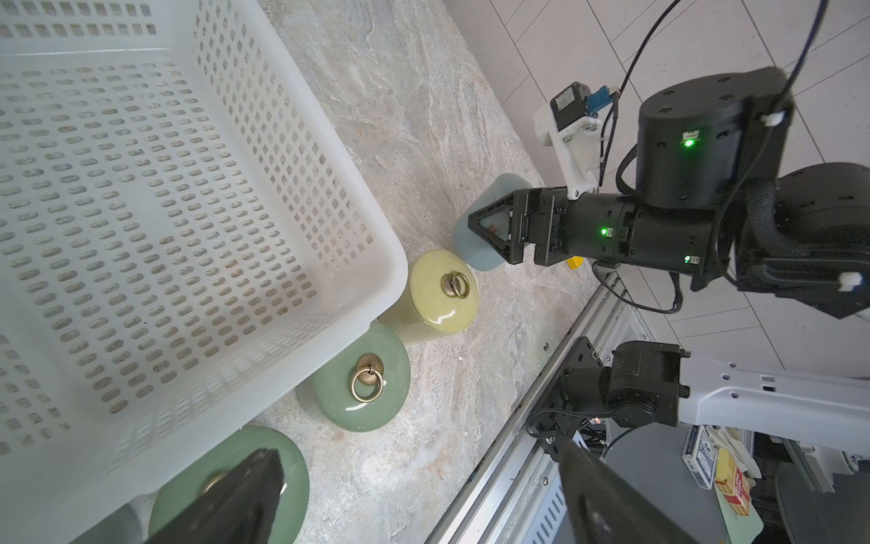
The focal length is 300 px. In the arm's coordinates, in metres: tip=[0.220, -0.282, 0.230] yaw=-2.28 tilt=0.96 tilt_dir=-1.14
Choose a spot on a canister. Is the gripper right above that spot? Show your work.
Canister: at (433, 310)
Where the gripper would land: (296, 425)
Gap right in the picture ≈ 0.088 m
Gap up in the picture ≈ 0.090 m
Picture right, in the arm's axes = (cos(yaw), sin(yaw)) = (cos(-2.28), sin(-2.28)) = (-0.651, -0.759)
Picture up, in the arm's axes = (-sin(yaw), cos(yaw)) = (0.759, -0.651)
Move = gap right × picture right + gap up × picture up = 0.088 × (-0.651, -0.759) + 0.090 × (0.759, -0.651) = (0.011, -0.125) m
New position = tip + move = (0.220, -0.282) + (0.011, -0.125) = (0.231, -0.407) m
Length of the move = √(0.011² + (-0.125)²) = 0.125 m
Lined up (within 0.02 m)? 0.125 ≥ 0.02, so no
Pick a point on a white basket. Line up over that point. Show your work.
White basket: at (204, 255)
Where the gripper would land: (296, 425)
Gap right in the picture ≈ -0.096 m
Gap up in the picture ≈ 0.130 m
Picture right, in the arm's axes = (cos(yaw), sin(yaw)) = (cos(-2.28), sin(-2.28)) = (-0.651, -0.759)
Picture up, in the arm's axes = (-sin(yaw), cos(yaw)) = (0.759, -0.651)
Move = gap right × picture right + gap up × picture up = -0.096 × (-0.651, -0.759) + 0.130 × (0.759, -0.651) = (0.161, -0.012) m
New position = tip + move = (0.220, -0.282) + (0.161, -0.012) = (0.381, -0.294) m
Length of the move = √(0.161² + (-0.012)²) = 0.161 m
Lined up to begin with (within 0.02 m)? 0.161 ≥ 0.02, so no
